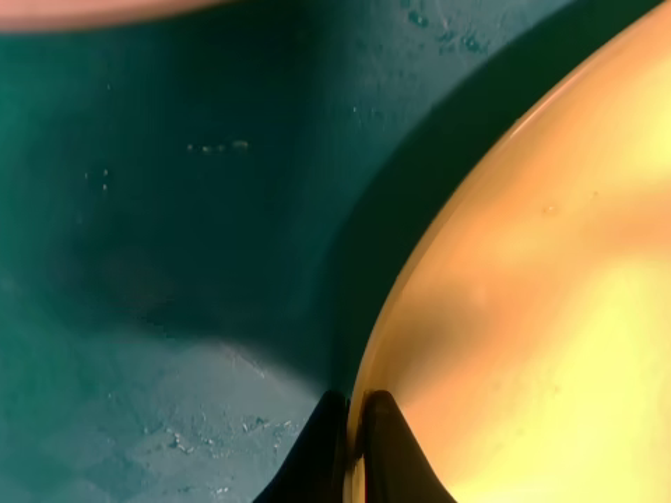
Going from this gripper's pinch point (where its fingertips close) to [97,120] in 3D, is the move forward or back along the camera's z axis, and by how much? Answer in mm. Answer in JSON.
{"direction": "back", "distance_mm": 20}

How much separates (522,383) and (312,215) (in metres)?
0.062

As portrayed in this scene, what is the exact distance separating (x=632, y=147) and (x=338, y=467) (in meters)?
0.079

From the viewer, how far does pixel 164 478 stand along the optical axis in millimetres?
106

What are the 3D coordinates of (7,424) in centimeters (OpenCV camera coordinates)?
(-6.8, 3.6, 9.7)

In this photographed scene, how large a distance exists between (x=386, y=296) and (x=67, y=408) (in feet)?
0.232

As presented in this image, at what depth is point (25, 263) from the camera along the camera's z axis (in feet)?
0.274

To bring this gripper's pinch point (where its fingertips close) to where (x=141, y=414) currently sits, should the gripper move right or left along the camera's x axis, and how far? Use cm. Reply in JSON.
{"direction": "left", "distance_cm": 4.5}

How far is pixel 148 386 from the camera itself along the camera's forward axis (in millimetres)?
96

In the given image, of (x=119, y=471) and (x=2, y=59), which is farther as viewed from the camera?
(x=119, y=471)

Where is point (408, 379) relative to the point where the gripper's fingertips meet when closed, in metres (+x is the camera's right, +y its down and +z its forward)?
(0.013, -0.006, 0.003)

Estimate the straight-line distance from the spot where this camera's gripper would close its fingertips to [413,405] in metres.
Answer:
0.015

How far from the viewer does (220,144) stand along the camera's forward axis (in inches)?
3.07

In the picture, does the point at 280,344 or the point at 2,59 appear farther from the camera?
the point at 280,344

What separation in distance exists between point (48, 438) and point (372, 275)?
0.256 ft

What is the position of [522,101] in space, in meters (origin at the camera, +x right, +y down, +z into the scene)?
(0.033, -0.027, 0.079)

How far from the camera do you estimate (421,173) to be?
0.271 ft

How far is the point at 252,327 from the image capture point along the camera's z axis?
0.092 metres

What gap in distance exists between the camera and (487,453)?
108 mm

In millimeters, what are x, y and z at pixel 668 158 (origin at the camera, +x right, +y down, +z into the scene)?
(65, -18, 85)

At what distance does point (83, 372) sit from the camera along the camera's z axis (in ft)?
0.307

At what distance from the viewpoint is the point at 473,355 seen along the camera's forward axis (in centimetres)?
9.8

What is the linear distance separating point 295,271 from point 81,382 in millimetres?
50

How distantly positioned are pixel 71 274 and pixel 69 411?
0.107 ft
